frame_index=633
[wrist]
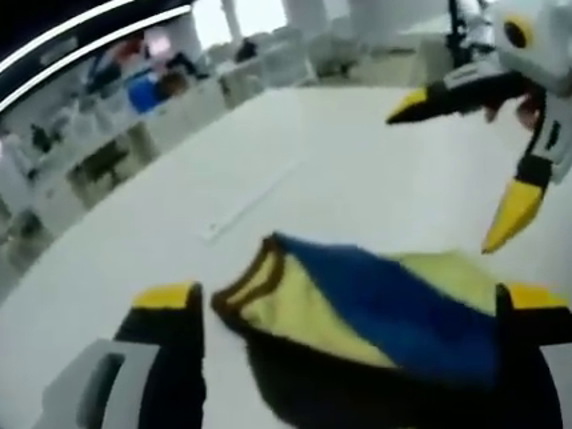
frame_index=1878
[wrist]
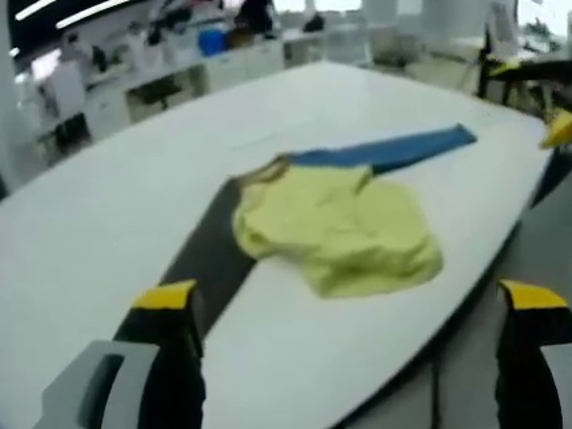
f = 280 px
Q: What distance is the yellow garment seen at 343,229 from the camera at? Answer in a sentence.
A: I'd estimate 0.412 metres.
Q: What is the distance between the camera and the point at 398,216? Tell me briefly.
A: Estimated at 0.420 metres.
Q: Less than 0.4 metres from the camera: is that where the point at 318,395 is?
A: yes
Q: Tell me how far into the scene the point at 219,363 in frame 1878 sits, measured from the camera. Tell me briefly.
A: Around 0.302 metres.
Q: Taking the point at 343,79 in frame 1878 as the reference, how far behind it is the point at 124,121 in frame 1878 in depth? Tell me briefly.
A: Around 1.011 metres deeper.
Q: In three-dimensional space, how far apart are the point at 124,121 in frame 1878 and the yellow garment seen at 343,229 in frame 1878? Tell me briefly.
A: Estimated: 2.333 metres.
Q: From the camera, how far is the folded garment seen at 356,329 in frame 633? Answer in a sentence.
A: I'd estimate 0.279 metres.
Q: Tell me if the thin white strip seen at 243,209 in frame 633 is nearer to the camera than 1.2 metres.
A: yes
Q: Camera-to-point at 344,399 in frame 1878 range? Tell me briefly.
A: Around 0.247 metres.
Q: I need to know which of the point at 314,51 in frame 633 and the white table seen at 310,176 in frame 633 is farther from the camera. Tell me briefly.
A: the point at 314,51 in frame 633
